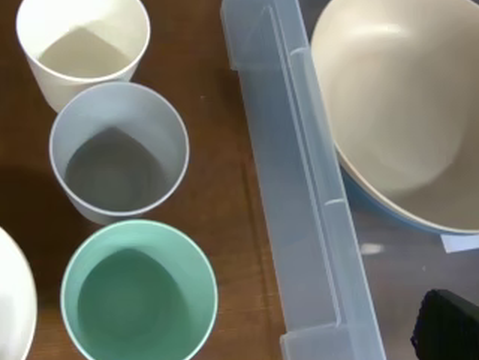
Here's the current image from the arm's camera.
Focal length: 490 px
**After turning this image 90 degrees to the left, is the green cup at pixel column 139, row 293 in the top or bottom half?**
bottom

**After the wrist spins the camera 180 degrees about its viewing axis, where does the green cup appear, right or left?**
right

